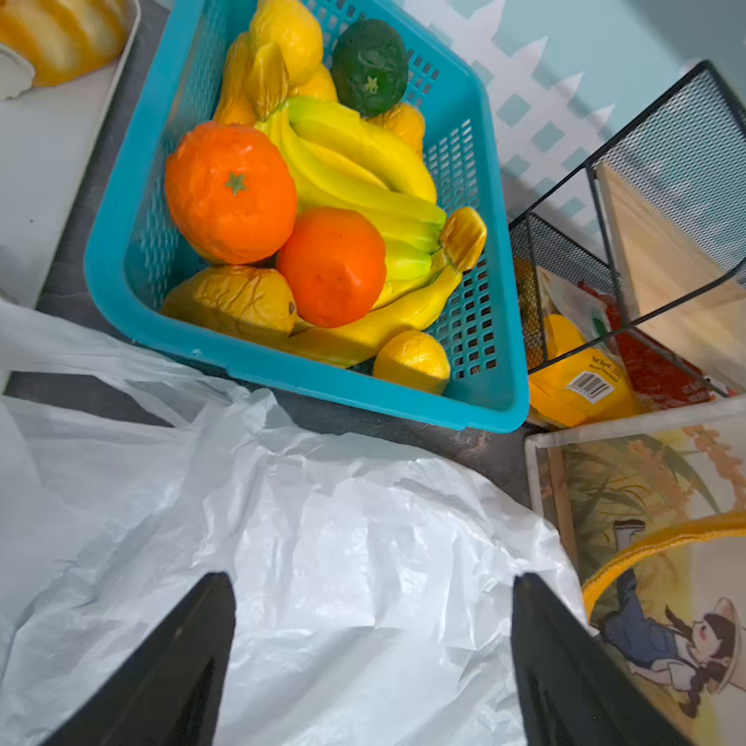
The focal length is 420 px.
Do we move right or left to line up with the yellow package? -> right
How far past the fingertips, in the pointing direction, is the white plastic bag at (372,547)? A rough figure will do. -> about 0.10 metres
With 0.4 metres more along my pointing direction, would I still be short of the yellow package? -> no
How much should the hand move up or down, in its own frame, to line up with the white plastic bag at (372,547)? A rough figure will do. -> down: 0.11 metres
